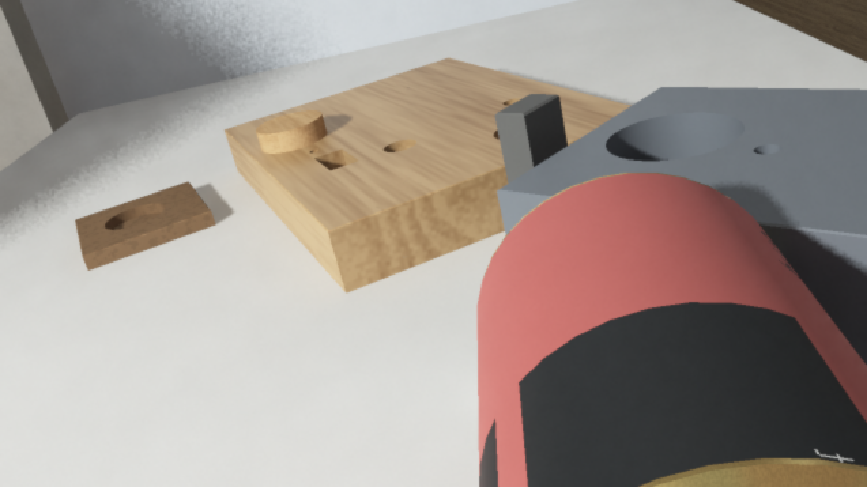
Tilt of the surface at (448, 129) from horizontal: 0 degrees
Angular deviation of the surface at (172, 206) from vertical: 89 degrees
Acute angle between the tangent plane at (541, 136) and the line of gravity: 0 degrees
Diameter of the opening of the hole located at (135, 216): 0.03 m
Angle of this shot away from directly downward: 66 degrees
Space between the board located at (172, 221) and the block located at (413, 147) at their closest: 0.03 m
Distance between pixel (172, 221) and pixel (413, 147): 0.14 m
